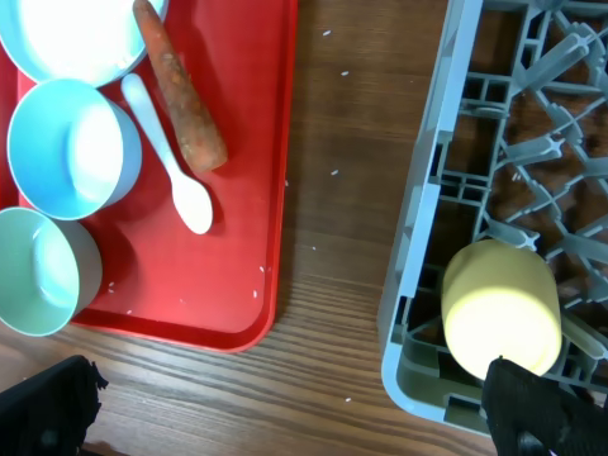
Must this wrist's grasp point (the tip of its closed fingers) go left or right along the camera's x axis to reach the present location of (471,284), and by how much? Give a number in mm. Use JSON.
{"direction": "right", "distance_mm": 98}

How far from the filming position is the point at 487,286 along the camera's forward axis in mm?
227

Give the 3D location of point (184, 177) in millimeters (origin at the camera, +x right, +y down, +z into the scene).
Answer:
(-104, -44, 355)

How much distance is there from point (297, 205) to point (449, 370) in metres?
0.171

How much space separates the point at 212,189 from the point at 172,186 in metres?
0.034

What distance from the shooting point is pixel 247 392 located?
14.82 inches

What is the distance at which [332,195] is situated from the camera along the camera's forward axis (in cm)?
34.3

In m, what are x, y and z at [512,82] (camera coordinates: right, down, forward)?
(0.145, -0.101, 0.290)

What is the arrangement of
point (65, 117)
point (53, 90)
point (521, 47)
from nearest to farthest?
point (521, 47), point (53, 90), point (65, 117)

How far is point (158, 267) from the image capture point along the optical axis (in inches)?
15.00

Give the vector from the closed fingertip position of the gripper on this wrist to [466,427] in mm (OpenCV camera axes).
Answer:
(98, 81, 145)

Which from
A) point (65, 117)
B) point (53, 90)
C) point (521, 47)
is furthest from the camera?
point (65, 117)

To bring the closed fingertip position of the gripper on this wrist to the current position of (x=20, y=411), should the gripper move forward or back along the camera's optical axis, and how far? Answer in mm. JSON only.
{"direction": "back", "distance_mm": 27}

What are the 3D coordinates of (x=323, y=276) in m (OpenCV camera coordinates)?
(0.016, 0.041, 0.351)

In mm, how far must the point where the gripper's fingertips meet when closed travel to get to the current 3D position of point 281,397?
300

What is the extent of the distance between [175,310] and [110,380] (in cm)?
11.1

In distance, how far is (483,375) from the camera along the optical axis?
231 millimetres

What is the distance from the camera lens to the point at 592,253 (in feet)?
0.841

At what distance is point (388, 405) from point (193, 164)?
0.260 meters

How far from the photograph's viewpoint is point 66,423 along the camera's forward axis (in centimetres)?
8.2

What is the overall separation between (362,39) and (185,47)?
15.3 cm

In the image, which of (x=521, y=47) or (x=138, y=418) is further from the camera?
(x=138, y=418)

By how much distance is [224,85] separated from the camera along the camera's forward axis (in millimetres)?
351

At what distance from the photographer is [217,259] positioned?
0.368 metres

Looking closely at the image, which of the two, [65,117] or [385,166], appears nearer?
[385,166]

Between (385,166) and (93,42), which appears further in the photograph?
(93,42)

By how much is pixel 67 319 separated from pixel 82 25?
0.269m
